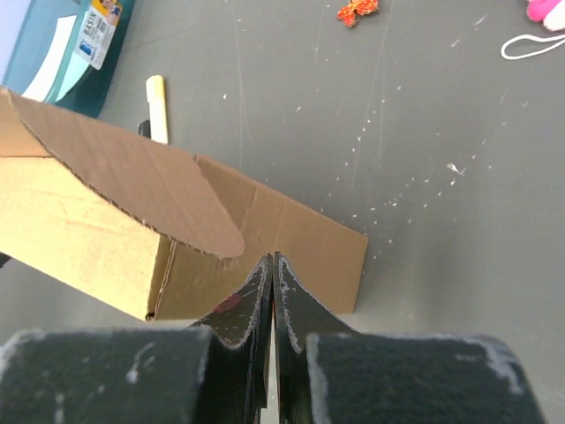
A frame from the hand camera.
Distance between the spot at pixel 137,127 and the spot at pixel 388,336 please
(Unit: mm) around 536 millimetres
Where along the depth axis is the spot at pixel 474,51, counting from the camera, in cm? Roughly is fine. around 26 centimetres
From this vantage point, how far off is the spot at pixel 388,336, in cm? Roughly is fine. around 3 centimetres
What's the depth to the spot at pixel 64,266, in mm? around 163 millimetres
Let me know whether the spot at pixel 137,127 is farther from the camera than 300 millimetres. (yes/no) yes
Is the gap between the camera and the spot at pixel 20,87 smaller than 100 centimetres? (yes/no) yes
